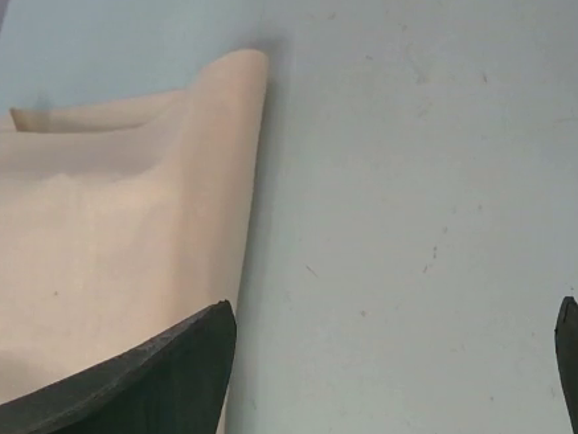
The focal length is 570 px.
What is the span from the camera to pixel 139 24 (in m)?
0.665

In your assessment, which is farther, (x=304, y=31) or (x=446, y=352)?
(x=304, y=31)

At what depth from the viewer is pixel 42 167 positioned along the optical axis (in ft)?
1.892

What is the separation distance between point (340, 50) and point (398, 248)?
0.614ft

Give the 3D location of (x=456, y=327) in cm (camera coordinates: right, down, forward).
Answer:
(11.3, 7.4, 36.9)

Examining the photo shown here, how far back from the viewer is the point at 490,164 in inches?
15.29

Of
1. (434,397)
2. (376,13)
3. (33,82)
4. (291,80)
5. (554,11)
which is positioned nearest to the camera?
(434,397)

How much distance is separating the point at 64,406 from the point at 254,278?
0.393 meters

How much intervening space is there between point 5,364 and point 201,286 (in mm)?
223

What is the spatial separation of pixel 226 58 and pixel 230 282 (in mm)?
186

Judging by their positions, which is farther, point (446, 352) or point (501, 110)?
point (501, 110)

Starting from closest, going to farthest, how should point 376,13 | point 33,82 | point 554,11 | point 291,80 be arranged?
point 554,11
point 376,13
point 291,80
point 33,82

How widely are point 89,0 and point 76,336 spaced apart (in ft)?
1.391

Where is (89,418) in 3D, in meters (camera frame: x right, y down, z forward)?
(-0.027, 0.028, 0.085)

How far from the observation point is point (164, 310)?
425mm

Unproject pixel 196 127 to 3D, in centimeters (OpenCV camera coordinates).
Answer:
(-7.0, -7.0, 47.6)

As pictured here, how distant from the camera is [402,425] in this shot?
1.221 feet

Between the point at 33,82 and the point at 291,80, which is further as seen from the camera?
the point at 33,82

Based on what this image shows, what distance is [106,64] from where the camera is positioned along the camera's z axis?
0.678 m

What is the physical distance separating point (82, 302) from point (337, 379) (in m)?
0.227

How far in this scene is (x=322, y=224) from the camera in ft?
1.498

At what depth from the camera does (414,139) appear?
0.430m

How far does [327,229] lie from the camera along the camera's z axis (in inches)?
17.82
